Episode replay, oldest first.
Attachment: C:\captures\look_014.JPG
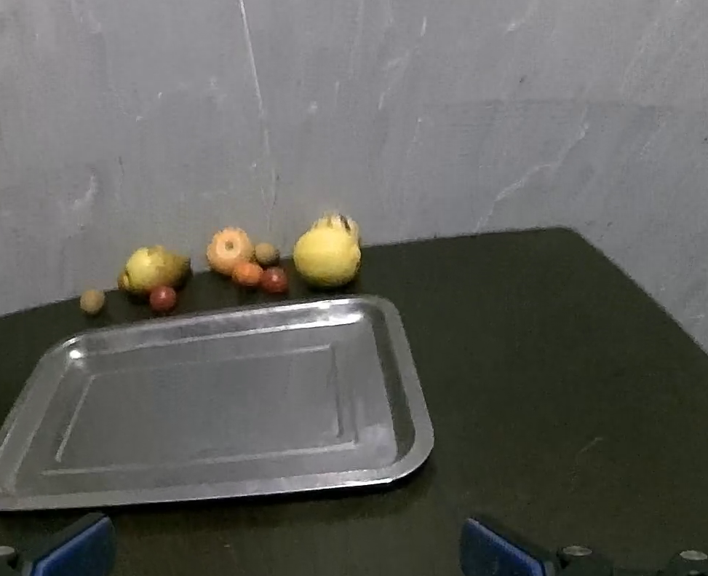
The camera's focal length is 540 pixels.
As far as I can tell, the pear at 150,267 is 48.3 cm from the camera.
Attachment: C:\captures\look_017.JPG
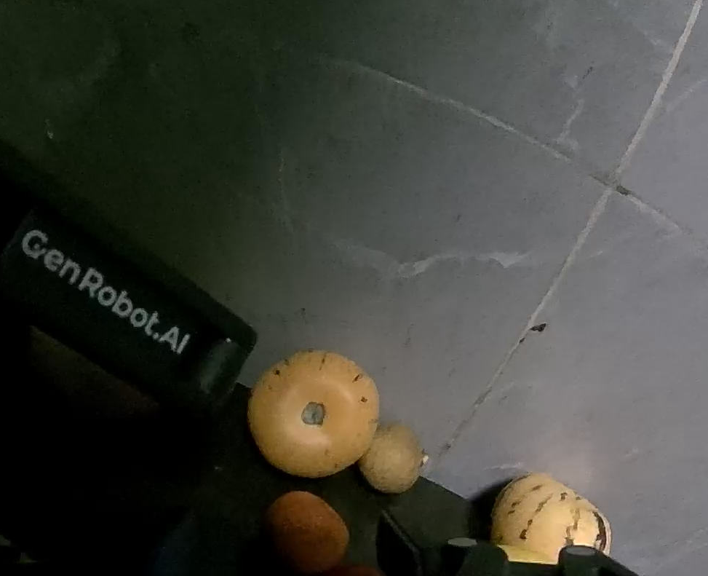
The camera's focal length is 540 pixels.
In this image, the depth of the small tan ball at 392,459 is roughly 18.7 cm.
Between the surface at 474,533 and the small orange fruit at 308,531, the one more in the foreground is the small orange fruit at 308,531.
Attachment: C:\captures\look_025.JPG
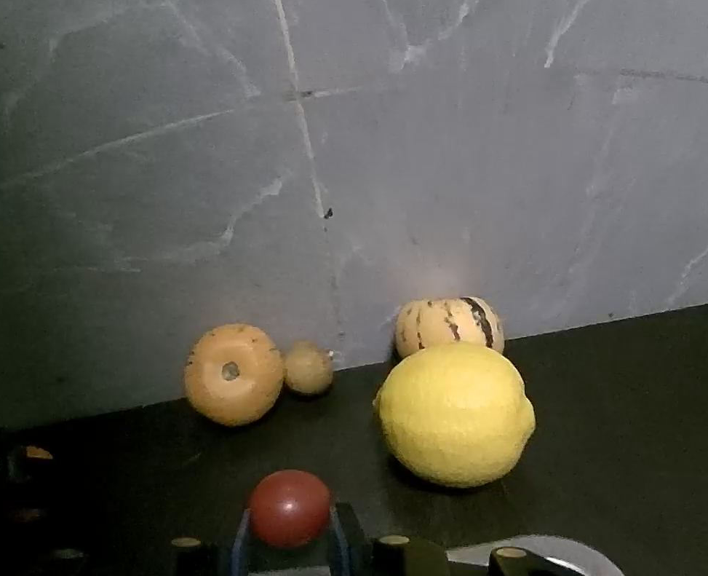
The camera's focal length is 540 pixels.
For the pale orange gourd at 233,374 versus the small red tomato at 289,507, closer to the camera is the small red tomato.
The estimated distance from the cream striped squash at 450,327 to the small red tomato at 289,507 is 11.0 cm.
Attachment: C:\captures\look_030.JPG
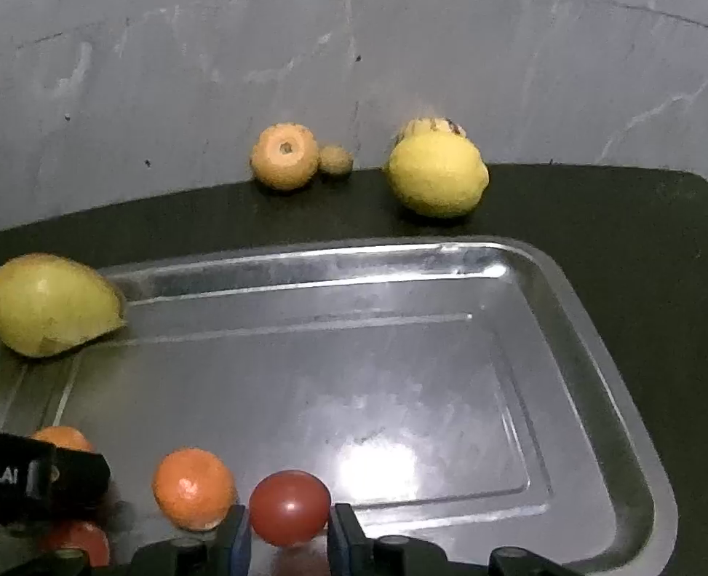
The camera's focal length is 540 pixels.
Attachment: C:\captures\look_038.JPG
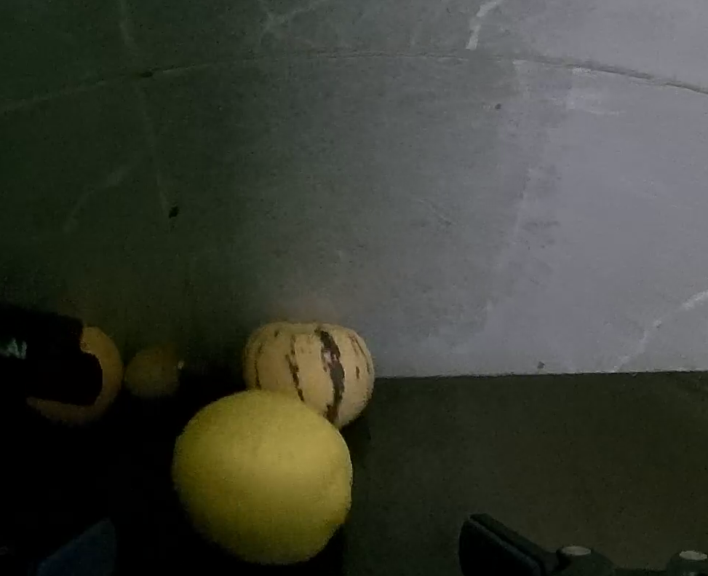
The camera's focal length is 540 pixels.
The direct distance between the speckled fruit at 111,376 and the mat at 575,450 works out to 18.5 cm.
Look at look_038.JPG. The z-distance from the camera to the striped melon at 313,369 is 17.9 cm.
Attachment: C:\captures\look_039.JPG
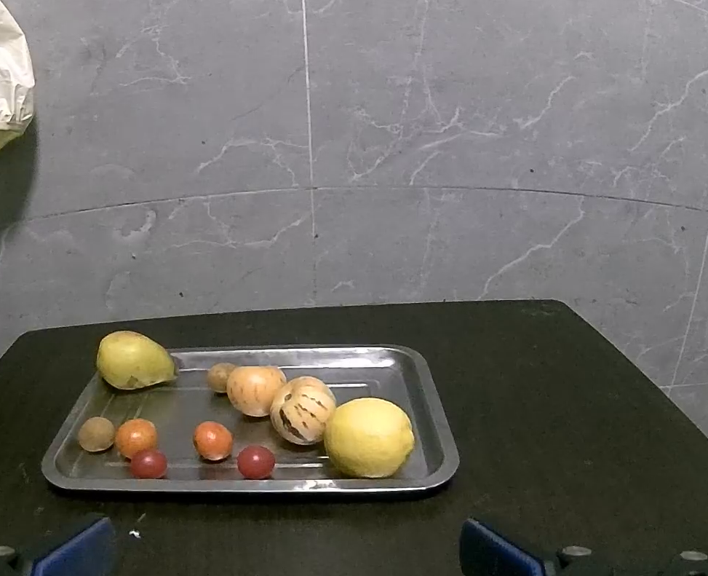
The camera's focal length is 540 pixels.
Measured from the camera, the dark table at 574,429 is 40.1 cm away.
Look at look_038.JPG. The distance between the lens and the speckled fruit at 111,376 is 19.3 cm.
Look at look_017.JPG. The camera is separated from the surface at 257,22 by 15.9 cm.
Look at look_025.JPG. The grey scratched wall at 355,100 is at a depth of 21.3 cm.
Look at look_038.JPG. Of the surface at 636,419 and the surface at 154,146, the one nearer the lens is the surface at 154,146.
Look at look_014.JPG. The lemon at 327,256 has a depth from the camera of 45.7 cm.
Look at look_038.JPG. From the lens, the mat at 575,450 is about 20.0 cm away.
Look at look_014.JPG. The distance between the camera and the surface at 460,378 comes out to 36.0 cm.
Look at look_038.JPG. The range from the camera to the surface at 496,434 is 20.8 cm.
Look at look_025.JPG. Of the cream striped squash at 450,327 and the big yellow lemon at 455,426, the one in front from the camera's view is the big yellow lemon.
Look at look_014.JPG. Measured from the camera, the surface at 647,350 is 37.0 cm away.
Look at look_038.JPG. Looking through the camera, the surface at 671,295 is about 21.2 cm away.
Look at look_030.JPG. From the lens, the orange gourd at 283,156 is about 34.7 cm away.
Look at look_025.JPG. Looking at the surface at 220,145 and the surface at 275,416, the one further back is the surface at 275,416.
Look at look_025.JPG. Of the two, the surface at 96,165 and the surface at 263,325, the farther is the surface at 263,325.
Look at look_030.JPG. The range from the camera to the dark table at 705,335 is 24.7 cm.
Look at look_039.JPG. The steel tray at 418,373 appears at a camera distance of 43.7 cm.
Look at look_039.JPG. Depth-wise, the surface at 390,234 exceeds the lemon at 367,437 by 29.1 cm.
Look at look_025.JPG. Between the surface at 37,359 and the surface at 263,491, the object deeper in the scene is the surface at 37,359.
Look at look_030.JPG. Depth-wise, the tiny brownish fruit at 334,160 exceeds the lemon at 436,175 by 6.3 cm.
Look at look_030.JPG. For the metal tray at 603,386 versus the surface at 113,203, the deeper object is the surface at 113,203.
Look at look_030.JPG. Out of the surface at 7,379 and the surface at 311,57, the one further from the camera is the surface at 311,57.
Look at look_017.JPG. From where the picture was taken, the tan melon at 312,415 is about 17.9 cm away.
